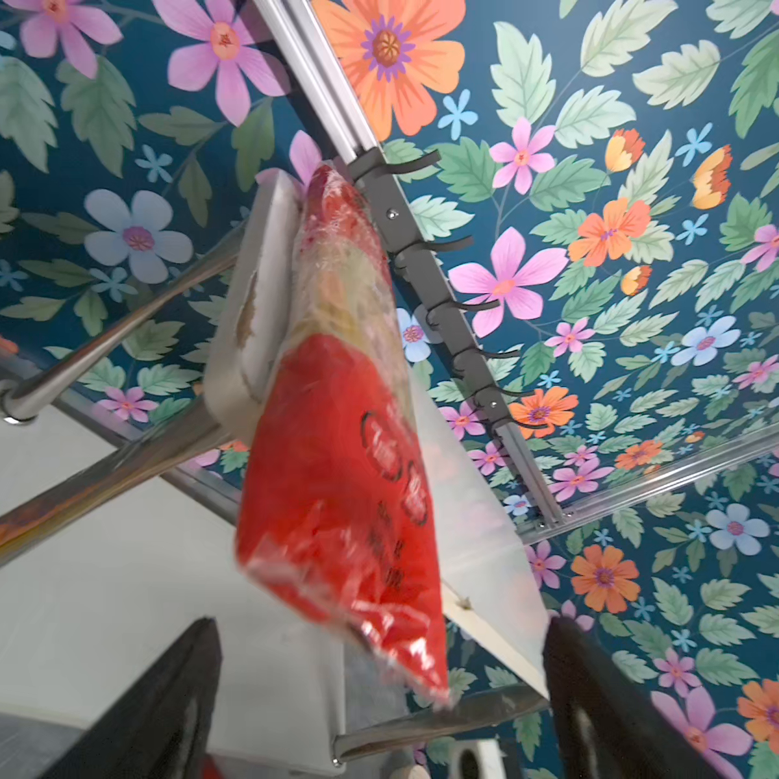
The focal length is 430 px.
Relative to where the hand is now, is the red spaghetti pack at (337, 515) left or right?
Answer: Confirmed: left.
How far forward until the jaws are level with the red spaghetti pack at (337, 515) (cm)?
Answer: Approx. 2.2 cm.
